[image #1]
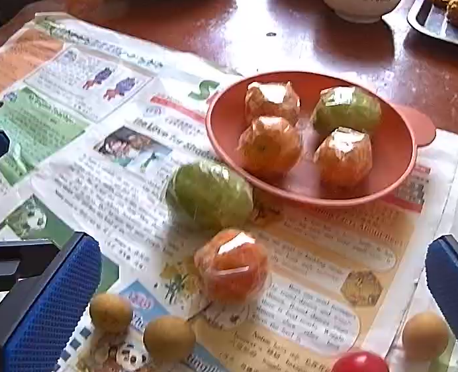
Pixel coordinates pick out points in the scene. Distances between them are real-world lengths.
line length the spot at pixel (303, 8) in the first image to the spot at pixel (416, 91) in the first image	20.7 cm
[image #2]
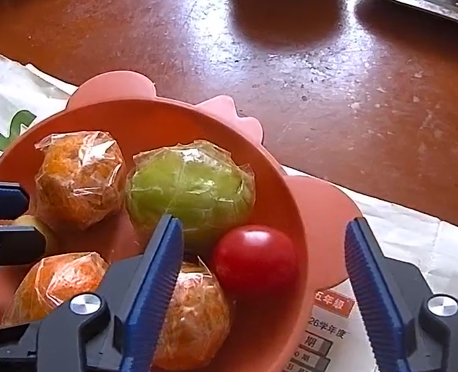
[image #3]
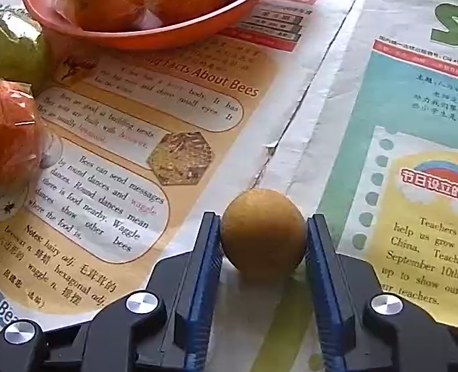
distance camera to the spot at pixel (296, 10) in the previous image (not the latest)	26.2 cm
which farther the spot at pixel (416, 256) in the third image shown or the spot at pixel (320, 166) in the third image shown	the spot at pixel (320, 166) in the third image shown
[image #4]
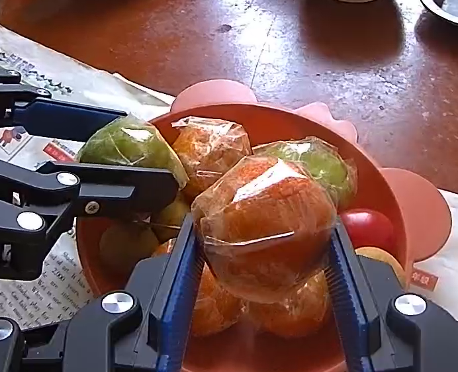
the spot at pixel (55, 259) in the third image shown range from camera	13.5 cm
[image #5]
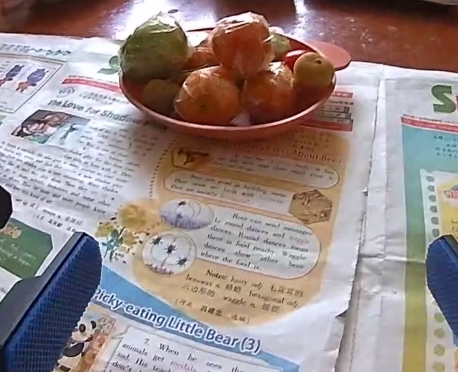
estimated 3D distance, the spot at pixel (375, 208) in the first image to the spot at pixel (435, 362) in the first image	11.3 cm
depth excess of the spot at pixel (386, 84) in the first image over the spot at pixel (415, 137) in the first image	8.9 cm
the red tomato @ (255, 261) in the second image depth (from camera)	13.7 cm
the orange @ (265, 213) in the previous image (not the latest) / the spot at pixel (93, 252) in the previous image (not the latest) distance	10.8 cm
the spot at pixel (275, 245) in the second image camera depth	13.9 cm
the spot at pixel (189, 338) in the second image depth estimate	12.5 cm
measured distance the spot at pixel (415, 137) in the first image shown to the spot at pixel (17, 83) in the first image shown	39.9 cm
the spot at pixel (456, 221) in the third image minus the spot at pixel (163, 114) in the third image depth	-3.6 cm
